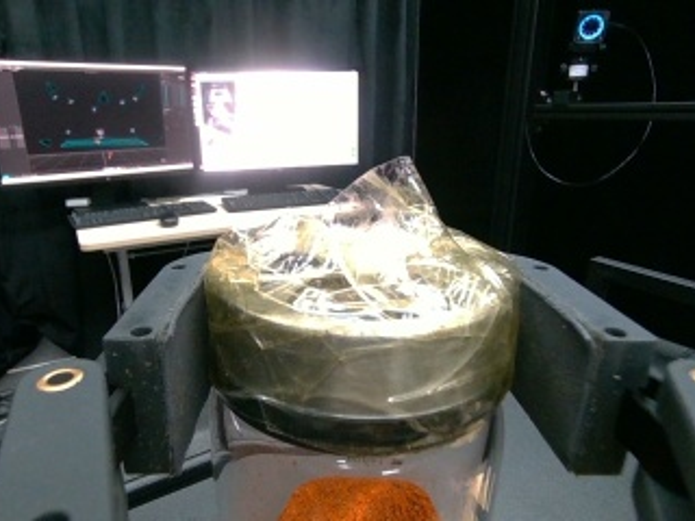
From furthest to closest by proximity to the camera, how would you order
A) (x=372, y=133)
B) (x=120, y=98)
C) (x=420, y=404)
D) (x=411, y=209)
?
(x=372, y=133)
(x=120, y=98)
(x=411, y=209)
(x=420, y=404)

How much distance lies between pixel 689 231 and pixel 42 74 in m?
1.921

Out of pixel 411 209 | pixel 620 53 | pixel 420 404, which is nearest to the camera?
pixel 420 404

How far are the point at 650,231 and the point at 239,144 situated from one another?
1440 millimetres

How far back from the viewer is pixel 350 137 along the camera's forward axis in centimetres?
205.4

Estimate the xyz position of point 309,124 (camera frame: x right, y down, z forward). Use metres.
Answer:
(-0.164, -0.572, 1.981)

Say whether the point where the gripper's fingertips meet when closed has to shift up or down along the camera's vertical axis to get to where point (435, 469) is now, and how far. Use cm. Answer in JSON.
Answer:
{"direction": "down", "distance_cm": 2.7}

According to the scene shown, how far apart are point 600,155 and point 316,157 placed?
43.98 inches

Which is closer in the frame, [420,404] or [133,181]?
[420,404]

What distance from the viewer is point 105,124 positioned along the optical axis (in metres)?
1.651

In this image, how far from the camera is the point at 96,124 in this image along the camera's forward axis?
5.358ft

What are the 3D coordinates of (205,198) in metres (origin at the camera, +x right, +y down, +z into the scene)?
(-0.582, -0.253, 1.881)

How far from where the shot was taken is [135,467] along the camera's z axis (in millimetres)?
72

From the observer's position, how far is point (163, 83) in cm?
174.8

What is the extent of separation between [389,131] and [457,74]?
2.972 ft

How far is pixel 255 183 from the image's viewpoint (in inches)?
82.18

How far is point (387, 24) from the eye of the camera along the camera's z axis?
2.181 m

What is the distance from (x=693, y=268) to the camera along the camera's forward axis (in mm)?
1126

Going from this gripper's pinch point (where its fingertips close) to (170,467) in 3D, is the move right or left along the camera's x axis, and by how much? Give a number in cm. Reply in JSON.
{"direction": "left", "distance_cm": 2.8}

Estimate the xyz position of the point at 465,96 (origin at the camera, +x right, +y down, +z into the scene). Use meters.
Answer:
(0.347, -0.486, 1.430)

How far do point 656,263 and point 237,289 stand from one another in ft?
4.391

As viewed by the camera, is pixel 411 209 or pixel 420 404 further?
pixel 411 209

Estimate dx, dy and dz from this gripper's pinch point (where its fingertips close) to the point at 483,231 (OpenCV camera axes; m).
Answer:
(0.412, -0.098, 1.372)

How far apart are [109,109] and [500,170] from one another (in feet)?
4.474

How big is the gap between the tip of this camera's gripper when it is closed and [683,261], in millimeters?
1281

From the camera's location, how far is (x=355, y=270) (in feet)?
0.278
